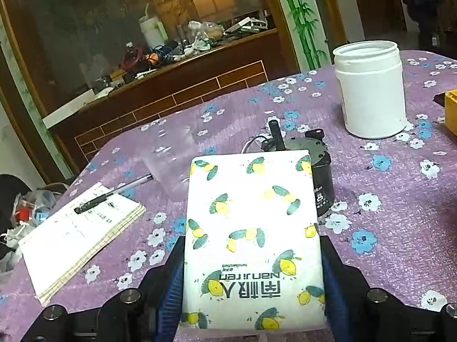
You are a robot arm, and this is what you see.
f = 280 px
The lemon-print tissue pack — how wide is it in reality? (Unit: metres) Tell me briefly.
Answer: Maybe 0.049 meters.
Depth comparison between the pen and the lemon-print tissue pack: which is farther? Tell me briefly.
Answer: The pen, it's more distant.
